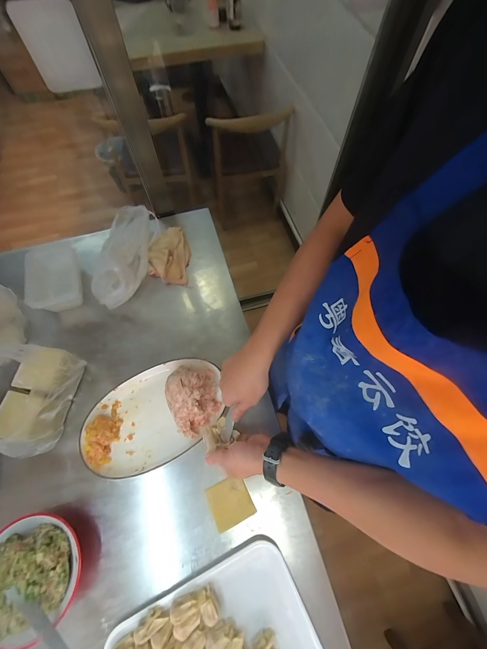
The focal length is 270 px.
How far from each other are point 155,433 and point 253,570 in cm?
31.2

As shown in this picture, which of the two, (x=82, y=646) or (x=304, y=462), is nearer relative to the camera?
(x=304, y=462)

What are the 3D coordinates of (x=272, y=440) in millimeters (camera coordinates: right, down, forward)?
(45, 185, 432)

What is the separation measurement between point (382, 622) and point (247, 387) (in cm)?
136.0

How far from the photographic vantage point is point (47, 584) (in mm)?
427

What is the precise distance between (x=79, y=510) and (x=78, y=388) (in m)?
0.25

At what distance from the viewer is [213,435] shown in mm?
490

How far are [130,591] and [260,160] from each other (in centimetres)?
178.1

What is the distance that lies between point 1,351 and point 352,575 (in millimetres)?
1540

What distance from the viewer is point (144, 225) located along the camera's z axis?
77.6cm

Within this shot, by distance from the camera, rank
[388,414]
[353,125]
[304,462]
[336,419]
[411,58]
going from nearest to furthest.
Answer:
1. [388,414]
2. [336,419]
3. [304,462]
4. [411,58]
5. [353,125]

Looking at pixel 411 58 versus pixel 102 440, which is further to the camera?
pixel 411 58

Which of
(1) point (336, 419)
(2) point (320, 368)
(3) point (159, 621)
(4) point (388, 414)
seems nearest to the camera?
(4) point (388, 414)

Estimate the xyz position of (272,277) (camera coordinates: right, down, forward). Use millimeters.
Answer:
(182, -293, 1691)

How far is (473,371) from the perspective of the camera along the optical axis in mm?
181

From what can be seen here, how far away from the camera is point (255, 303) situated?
1671mm

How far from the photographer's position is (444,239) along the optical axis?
194mm

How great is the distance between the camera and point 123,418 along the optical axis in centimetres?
58.6

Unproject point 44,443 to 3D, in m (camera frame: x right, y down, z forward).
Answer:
(-0.387, 0.232, 0.527)

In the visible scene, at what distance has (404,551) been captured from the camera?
291 mm

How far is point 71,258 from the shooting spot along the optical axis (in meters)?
0.75

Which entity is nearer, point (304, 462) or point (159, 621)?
point (304, 462)

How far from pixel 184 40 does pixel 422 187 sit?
2304 millimetres
